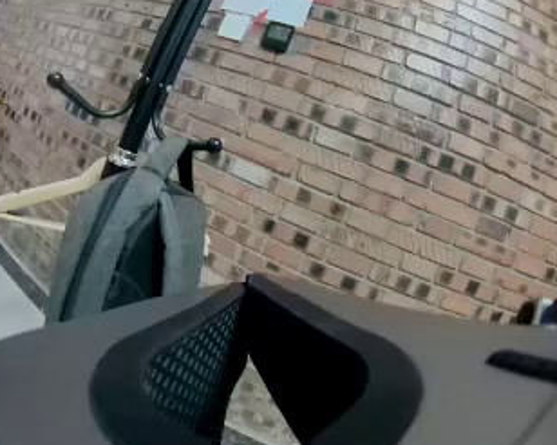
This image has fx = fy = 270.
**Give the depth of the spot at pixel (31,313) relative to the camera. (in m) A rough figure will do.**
I'd say 1.01 meters.

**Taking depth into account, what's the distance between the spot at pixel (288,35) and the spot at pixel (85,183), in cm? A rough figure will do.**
It comes to 69 centimeters.

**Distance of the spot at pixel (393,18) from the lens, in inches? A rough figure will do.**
25 inches, roughly.

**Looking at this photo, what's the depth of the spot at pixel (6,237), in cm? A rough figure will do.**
100 centimeters or so.

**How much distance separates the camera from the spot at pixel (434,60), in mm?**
That's 655 millimeters.

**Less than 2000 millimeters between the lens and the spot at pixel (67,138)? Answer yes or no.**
Yes

